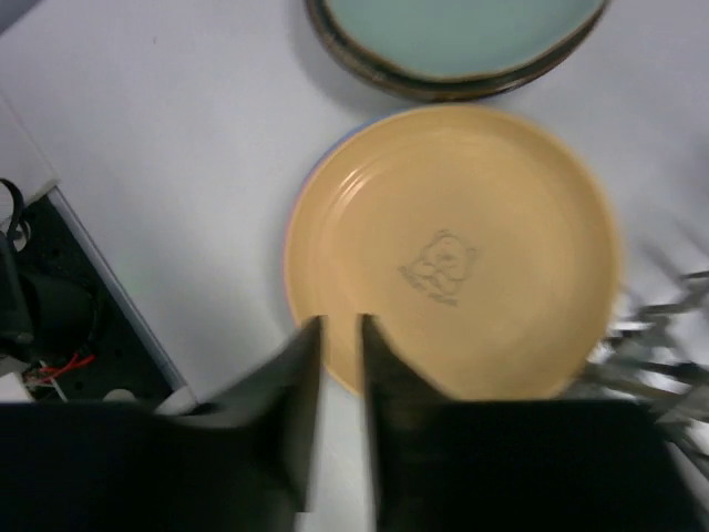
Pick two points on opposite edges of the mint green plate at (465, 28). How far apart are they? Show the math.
Real size ≈ 15.6 cm
Edge pixels: (328, 50), (573, 50)
Apparent size = 573 - 328 = 245 px
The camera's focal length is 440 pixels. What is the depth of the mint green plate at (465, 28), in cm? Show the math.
Depth = focal length × real size / apparent size = 440 × 15.6 / 245 = 28.0 cm
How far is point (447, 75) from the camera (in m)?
0.275
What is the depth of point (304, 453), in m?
0.094
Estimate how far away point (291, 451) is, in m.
0.077
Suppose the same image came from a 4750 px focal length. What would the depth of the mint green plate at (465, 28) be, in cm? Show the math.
Depth = focal length × real size / apparent size = 4750 × 15.6 / 245 = 302.4 cm
